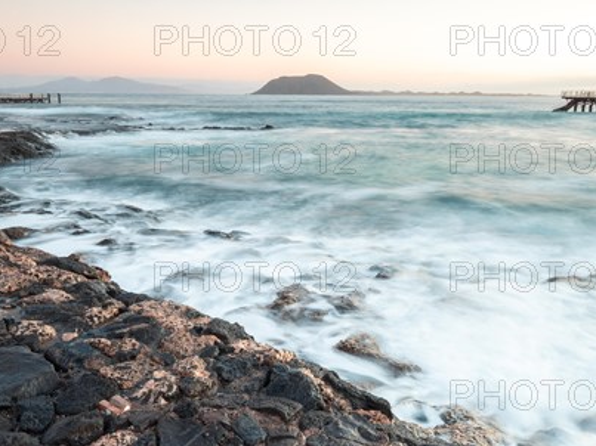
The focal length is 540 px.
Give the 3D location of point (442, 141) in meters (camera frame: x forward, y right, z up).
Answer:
(34.44, 9.31, 5.29)

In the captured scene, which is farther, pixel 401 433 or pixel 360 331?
pixel 360 331

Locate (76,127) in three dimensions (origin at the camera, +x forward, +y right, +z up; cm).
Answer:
(3400, -1406, 606)

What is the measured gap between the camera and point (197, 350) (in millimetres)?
3895

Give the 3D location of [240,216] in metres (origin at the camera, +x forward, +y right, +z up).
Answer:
(12.18, -1.30, 0.16)

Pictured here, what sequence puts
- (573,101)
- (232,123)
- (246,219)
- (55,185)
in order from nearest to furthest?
(246,219), (55,185), (232,123), (573,101)

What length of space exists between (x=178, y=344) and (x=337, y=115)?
207 feet

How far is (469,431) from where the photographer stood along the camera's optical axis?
13.3ft

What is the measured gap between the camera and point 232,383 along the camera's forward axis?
352 centimetres

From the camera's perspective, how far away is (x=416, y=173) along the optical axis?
65.0 feet

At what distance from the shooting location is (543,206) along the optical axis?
45.6ft

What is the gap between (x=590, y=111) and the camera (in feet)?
236

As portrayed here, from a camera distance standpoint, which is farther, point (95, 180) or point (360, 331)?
point (95, 180)

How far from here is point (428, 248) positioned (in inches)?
385

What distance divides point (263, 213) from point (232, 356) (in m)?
8.83

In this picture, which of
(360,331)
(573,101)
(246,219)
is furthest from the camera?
(573,101)

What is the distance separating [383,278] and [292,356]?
398 cm

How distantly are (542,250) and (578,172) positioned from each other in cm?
1209

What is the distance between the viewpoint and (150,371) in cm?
347

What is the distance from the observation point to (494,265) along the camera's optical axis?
353 inches

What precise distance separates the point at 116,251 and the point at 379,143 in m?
25.1

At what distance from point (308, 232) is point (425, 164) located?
12811 millimetres

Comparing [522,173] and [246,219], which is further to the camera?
[522,173]
